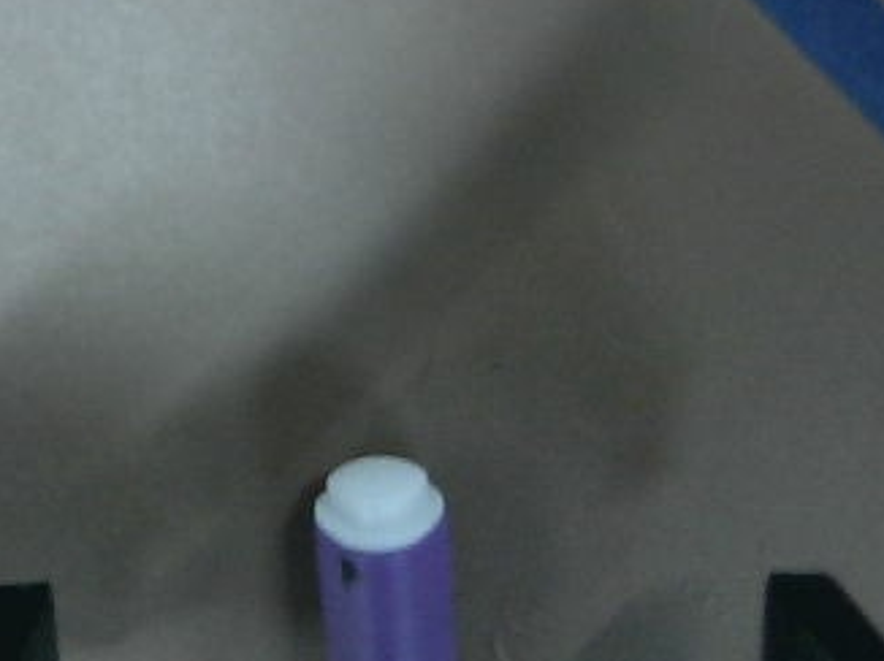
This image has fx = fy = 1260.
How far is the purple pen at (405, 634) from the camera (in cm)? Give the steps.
True span: about 1.5 cm
Edge pixels: (328, 639), (453, 631)
Span in pixels = sqrt((453 - 328)^2 + (639 - 631)^2) = 125 px
Depth = focal length * true span / span in pixels = 1260 * 1.5 / 125 = 15.1 cm
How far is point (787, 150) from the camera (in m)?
0.15
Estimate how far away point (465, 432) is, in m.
0.15
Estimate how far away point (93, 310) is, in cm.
15.2
